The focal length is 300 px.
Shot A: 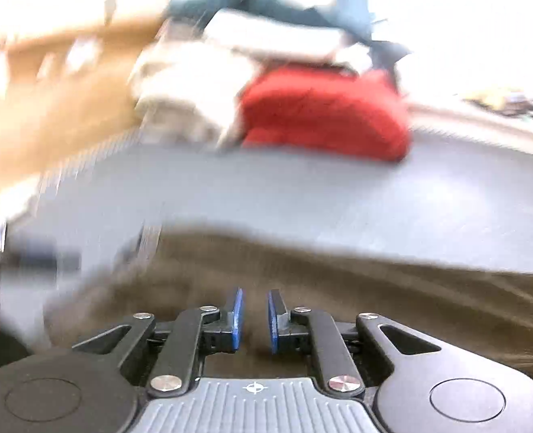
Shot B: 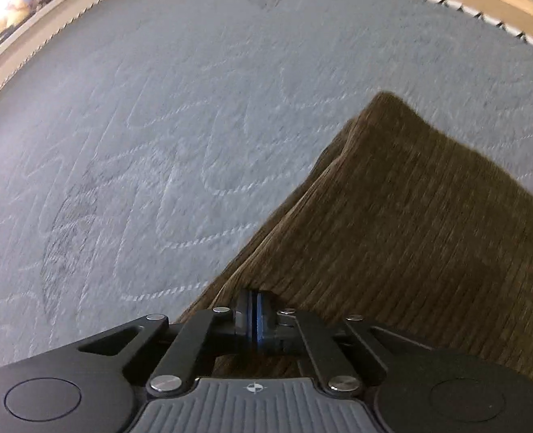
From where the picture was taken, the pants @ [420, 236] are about 132 millimeters away.
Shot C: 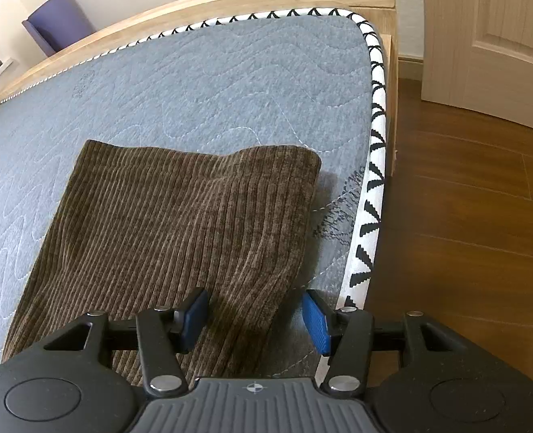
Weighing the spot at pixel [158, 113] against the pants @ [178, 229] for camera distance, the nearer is the pants @ [178, 229].
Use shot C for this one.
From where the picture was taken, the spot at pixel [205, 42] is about 381 millimeters away.
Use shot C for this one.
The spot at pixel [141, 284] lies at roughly 162 millimeters from the camera.
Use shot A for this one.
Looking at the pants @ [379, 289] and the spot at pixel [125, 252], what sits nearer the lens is the pants @ [379, 289].
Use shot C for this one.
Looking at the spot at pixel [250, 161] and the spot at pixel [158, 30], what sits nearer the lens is the spot at pixel [250, 161].
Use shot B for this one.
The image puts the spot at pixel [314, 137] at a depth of 223 millimeters.
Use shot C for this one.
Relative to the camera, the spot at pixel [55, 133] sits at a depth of 415 millimeters.
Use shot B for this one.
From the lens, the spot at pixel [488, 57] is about 226 millimeters away.
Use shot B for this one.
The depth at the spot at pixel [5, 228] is 293 millimeters.
